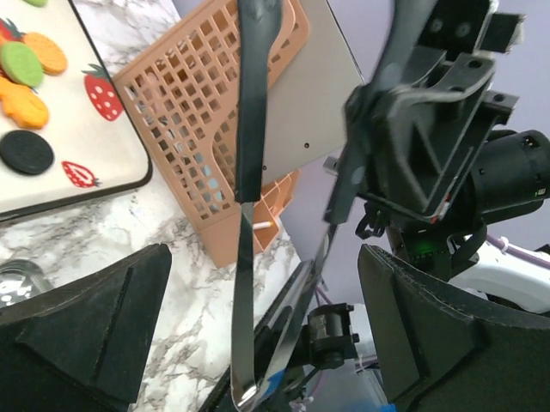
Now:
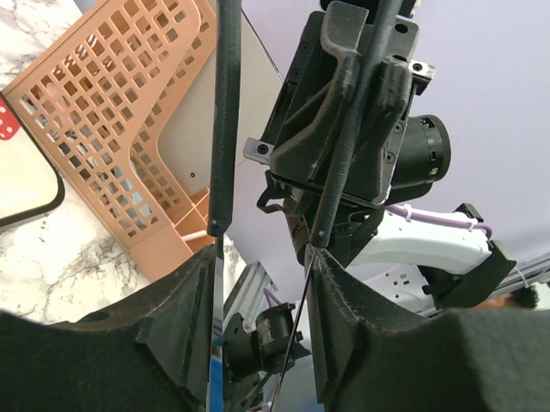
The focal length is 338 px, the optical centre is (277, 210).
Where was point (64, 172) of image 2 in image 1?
[152, 154]
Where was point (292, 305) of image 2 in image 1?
[350, 307]
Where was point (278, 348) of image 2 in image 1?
[331, 345]
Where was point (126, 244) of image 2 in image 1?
[198, 225]
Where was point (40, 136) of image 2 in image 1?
[137, 120]
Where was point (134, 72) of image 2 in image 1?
[227, 67]
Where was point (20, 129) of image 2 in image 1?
[122, 112]
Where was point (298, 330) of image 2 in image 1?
[354, 331]
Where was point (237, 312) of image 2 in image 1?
[288, 305]
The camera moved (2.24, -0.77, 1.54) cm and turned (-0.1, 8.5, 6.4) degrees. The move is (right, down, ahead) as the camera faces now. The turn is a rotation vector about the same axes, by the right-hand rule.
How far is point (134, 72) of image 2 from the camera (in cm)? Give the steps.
In image 1: (227, 67)
Lens distortion: small
Without the rotation = (227, 67) rotated by (0.1, -8.5, -6.4) degrees = (158, 70)
Shift in x = 158 - 134 = 24 px
Pixels from centre = 158 - 277 = -119 px
Depth = (focal length * move right - pixels from centre * move ahead) / shift = (338 * 2.24 - (-119) * 1.54) / 24 = (757.12 - (-183.26)) / 24 = 940.38 / 24 = 39.2 cm
